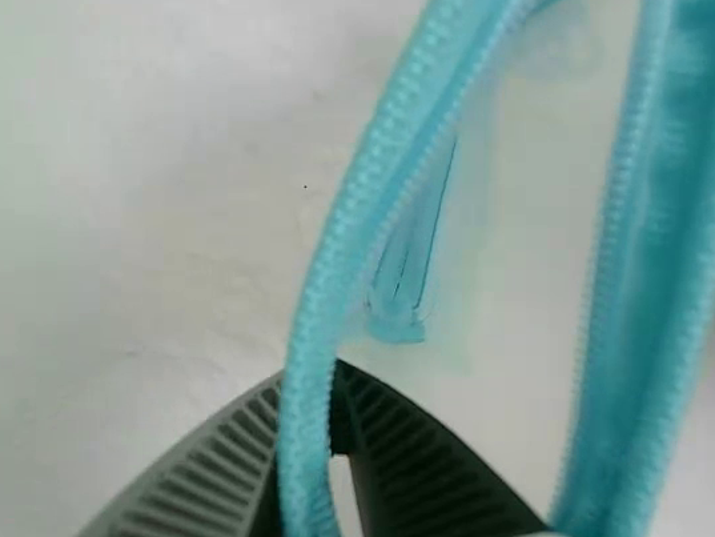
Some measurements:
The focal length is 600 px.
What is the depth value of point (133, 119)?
12.1 inches
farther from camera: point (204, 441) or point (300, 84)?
Point (300, 84)
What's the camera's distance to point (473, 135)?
10.6 inches
